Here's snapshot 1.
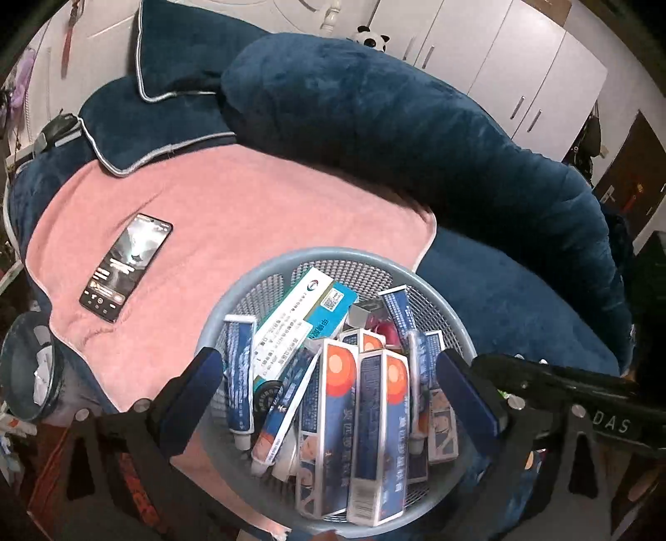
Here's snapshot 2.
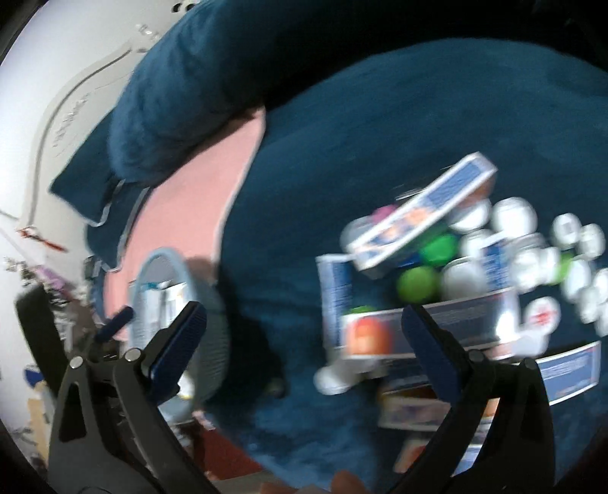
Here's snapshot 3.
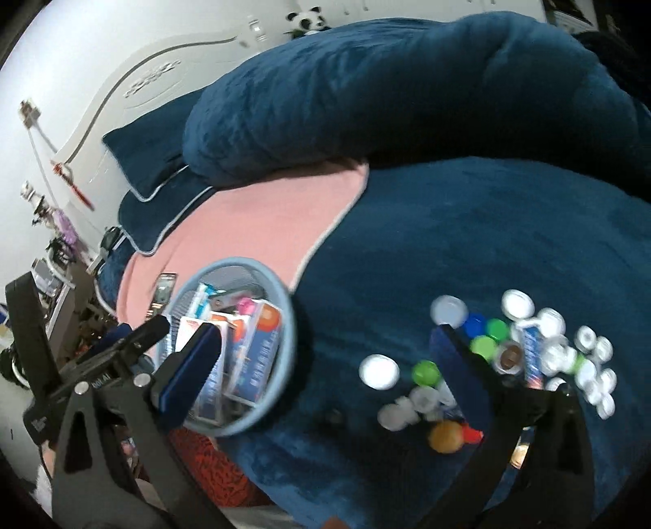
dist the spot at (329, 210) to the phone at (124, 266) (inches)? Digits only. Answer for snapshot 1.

12.9

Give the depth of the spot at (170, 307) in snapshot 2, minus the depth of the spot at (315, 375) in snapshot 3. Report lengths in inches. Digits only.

2.2

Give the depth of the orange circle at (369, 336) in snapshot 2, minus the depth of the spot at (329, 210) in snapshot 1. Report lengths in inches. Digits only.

-10.2

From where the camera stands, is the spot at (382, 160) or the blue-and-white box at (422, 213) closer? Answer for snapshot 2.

blue-and-white box at (422, 213)

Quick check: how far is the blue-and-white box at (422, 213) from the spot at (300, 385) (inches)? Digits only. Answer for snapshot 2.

8.3

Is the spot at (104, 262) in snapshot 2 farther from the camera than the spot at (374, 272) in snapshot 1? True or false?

True

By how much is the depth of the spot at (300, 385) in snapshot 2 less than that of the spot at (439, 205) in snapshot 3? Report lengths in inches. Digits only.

5.1

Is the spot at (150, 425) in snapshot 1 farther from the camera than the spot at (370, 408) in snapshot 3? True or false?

False

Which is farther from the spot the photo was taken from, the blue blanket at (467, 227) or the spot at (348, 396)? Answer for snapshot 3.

blue blanket at (467, 227)

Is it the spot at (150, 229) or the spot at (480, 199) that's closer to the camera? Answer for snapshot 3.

spot at (480, 199)

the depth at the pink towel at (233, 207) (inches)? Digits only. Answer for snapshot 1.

14.0

